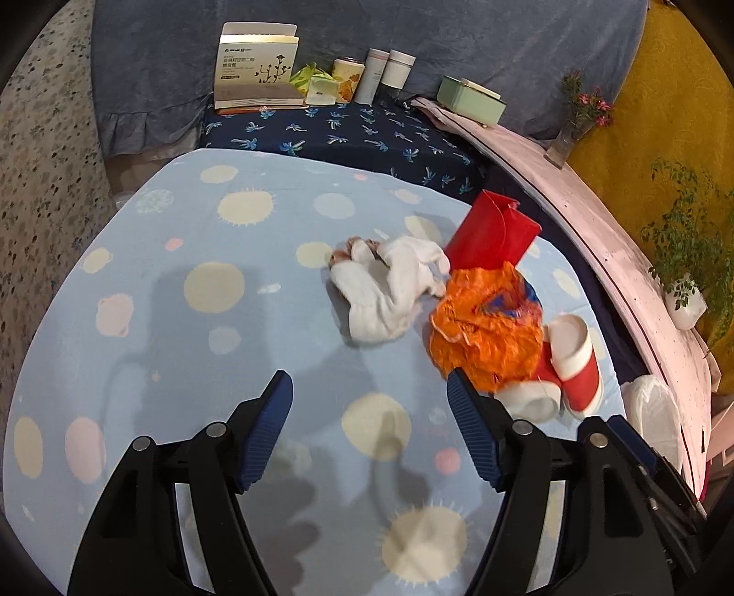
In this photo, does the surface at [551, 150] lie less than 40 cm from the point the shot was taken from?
no
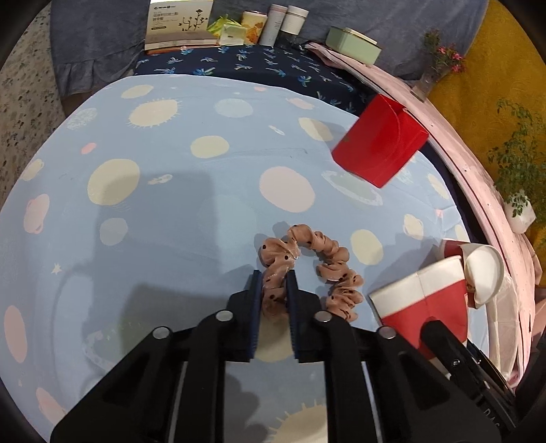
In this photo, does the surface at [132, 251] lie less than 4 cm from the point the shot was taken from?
no
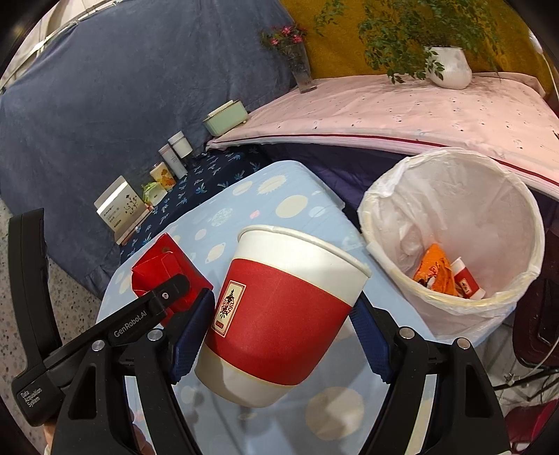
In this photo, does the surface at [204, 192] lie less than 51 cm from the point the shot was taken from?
no
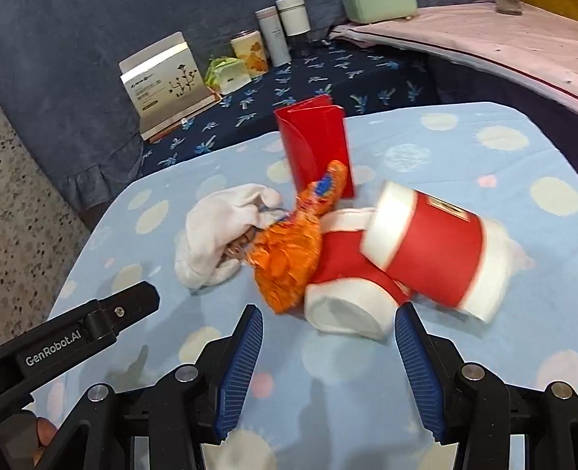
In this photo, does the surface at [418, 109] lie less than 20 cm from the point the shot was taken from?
no
